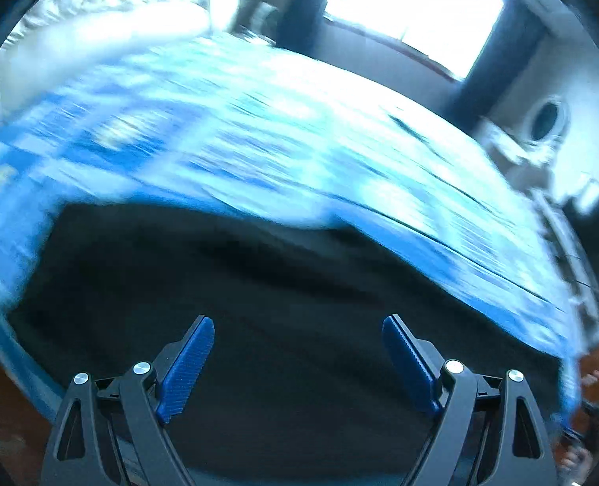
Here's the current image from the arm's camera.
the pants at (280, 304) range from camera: 19 cm
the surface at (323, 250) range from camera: 23 cm
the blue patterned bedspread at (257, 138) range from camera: 37 cm
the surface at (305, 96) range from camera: 59 cm
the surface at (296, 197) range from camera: 30 cm
